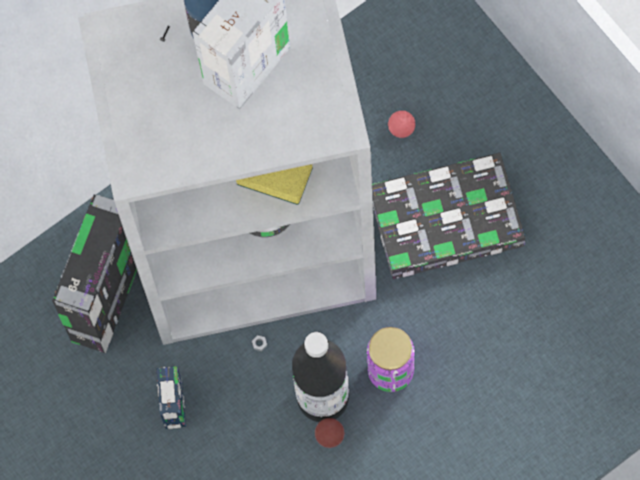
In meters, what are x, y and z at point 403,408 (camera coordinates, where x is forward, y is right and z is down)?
(3.786, 0.122, 0.246)

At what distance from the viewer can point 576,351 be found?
12.479ft

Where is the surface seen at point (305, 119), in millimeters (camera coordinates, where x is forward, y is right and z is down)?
(3213, -18, -150)

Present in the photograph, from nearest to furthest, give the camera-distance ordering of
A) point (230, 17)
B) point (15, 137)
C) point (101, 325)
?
point (230, 17) < point (101, 325) < point (15, 137)

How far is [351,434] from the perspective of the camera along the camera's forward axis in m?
3.777

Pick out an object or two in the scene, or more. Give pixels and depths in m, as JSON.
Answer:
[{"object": "jar", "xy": [390, 359], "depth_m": 3.675}, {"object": "ball", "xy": [401, 124], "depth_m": 3.878}]

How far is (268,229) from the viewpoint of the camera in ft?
11.795

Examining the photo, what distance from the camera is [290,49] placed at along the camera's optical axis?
324.2 cm

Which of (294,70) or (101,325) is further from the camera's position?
(101,325)

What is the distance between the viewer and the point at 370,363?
3.698 meters

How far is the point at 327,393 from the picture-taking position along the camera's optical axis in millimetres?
3625

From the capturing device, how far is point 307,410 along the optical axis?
3.737 m

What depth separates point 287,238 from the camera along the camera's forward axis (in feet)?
11.893

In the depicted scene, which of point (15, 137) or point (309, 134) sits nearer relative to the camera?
point (309, 134)

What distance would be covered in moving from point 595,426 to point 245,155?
33.07 inches

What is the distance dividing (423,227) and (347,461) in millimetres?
363

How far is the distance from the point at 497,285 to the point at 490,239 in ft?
0.239

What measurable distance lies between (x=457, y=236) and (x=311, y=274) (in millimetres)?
223
